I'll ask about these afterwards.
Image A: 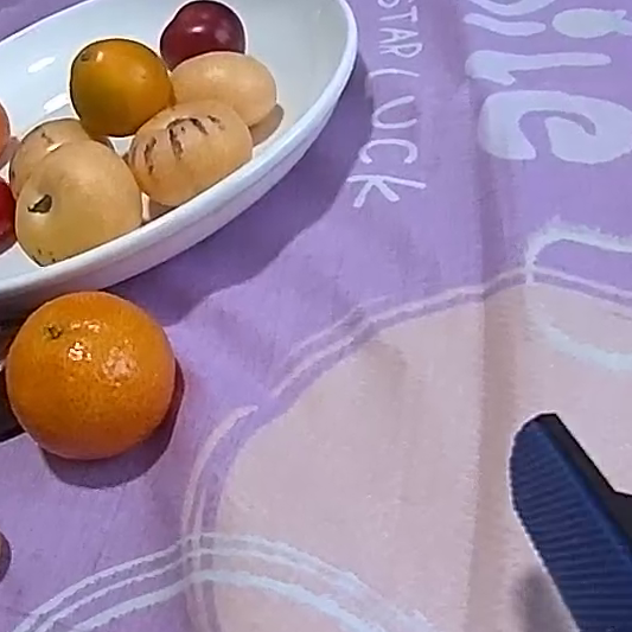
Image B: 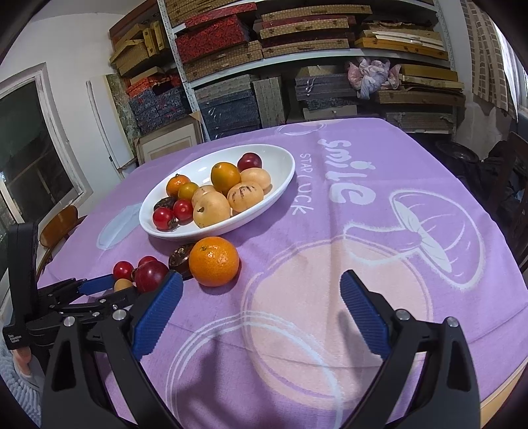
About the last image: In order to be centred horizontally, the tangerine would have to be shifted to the right.
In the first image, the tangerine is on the left.
